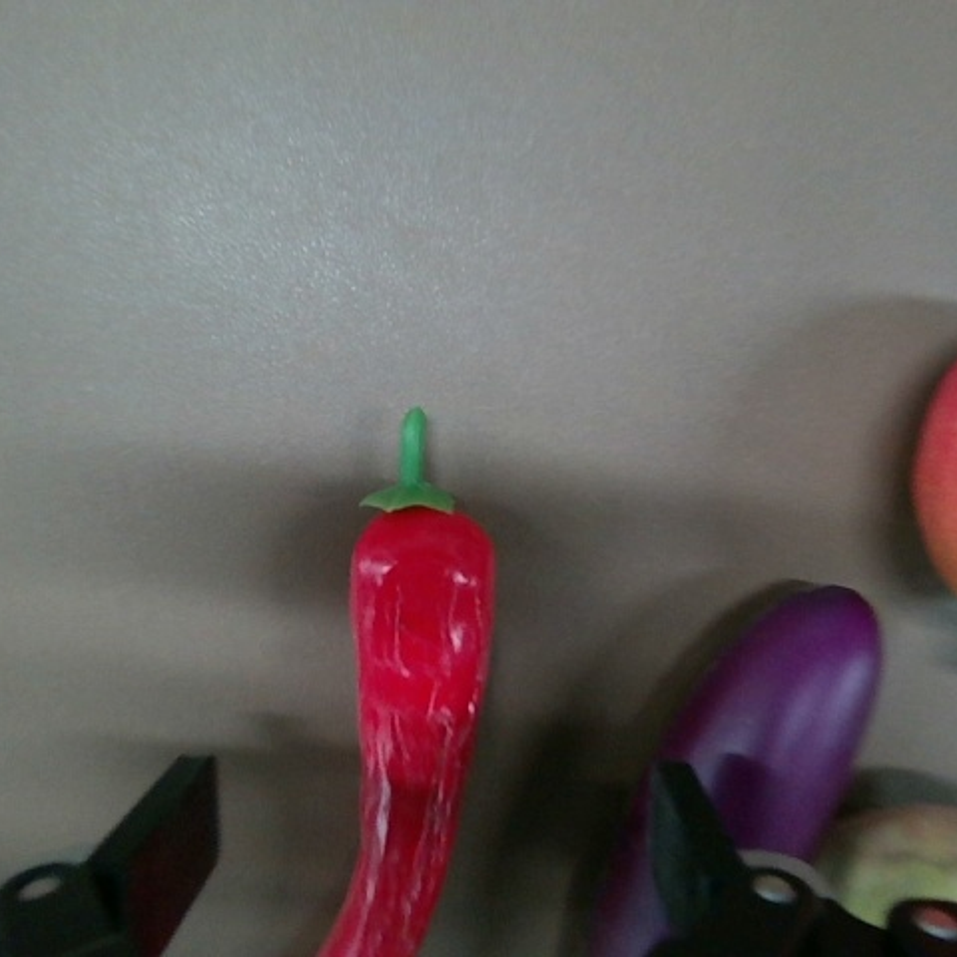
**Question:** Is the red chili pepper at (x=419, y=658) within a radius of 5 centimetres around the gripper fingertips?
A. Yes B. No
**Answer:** A

